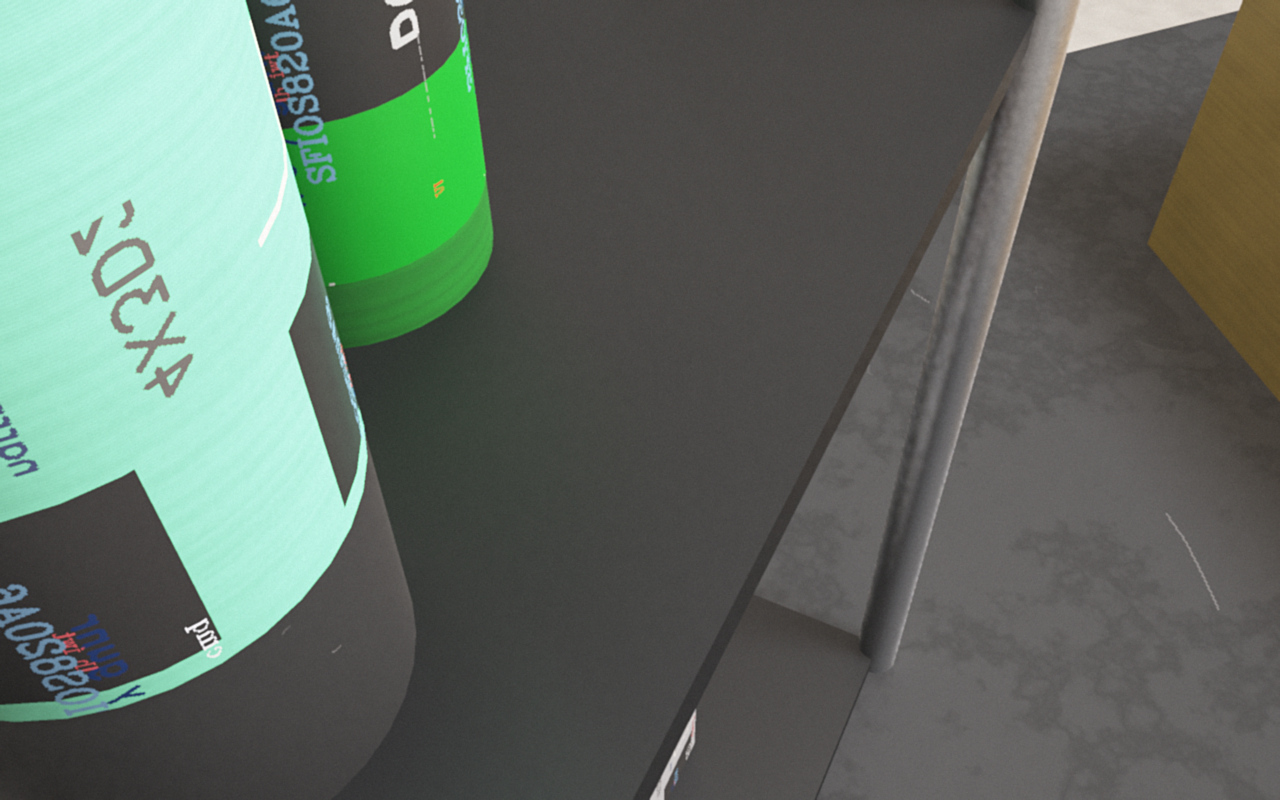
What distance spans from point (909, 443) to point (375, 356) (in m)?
0.25

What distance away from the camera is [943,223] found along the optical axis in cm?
72.3

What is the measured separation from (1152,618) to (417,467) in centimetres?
44.1

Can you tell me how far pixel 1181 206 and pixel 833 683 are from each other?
359 millimetres

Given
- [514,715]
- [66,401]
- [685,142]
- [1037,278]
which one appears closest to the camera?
[66,401]

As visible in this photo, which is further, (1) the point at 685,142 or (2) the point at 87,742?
(1) the point at 685,142

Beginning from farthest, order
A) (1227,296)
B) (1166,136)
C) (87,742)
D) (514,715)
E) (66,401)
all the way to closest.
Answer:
1. (1166,136)
2. (1227,296)
3. (514,715)
4. (87,742)
5. (66,401)

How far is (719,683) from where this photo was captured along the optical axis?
50.5 cm

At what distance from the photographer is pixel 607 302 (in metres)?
0.22

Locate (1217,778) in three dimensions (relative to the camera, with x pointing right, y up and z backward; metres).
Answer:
(0.235, -0.154, -0.485)

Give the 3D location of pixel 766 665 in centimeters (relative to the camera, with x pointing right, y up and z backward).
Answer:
(5.4, -11.4, -51.1)

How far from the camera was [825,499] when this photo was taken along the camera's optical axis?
58.3 centimetres

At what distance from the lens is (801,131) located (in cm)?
25.6

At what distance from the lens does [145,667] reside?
0.12 meters

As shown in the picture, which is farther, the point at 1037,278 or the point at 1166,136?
the point at 1166,136

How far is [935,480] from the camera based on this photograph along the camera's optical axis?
0.42m

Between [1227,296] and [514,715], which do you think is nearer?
[514,715]

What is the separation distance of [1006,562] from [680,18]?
35.6 cm

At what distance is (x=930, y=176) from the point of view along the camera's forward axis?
24.5cm

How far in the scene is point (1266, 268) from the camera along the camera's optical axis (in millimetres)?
613

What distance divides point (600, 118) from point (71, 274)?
0.599 ft

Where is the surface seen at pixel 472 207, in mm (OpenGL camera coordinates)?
(-30, 35, -214)
